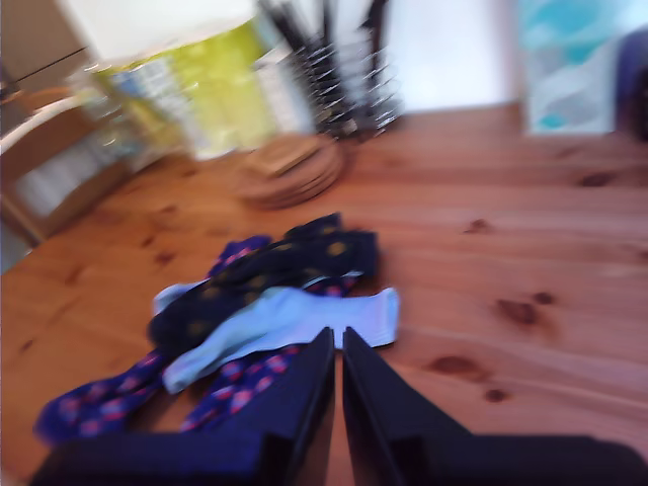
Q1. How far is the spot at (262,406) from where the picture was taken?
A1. approximately 0.087 m

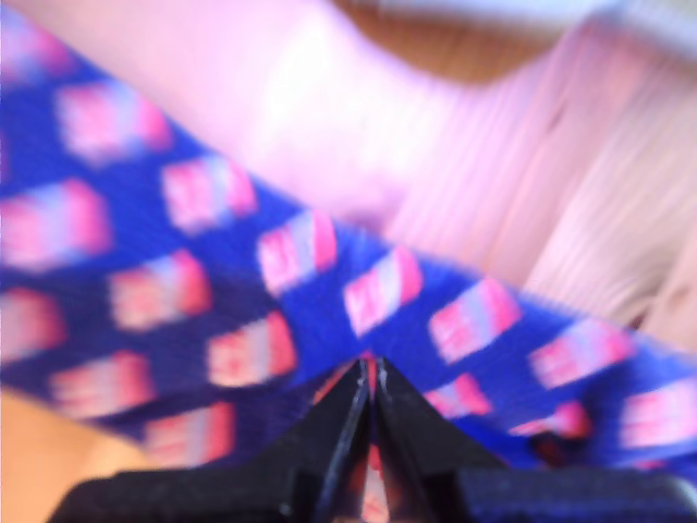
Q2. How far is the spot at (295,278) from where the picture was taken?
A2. approximately 0.120 m

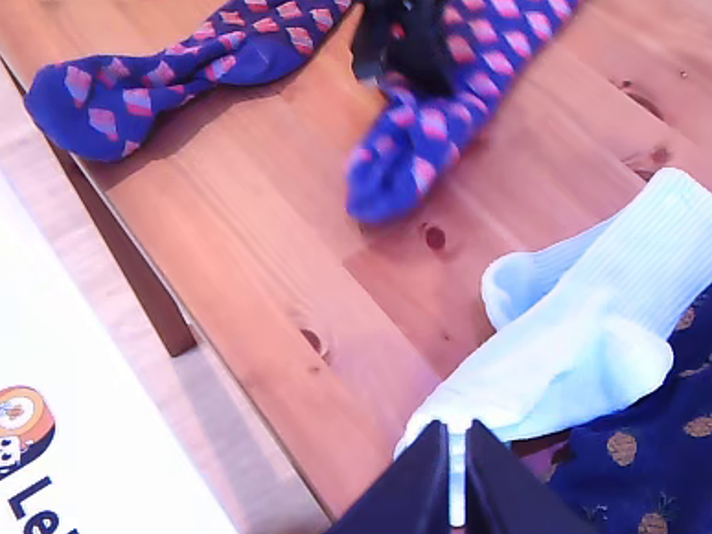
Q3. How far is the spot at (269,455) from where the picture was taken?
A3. approximately 1.265 m

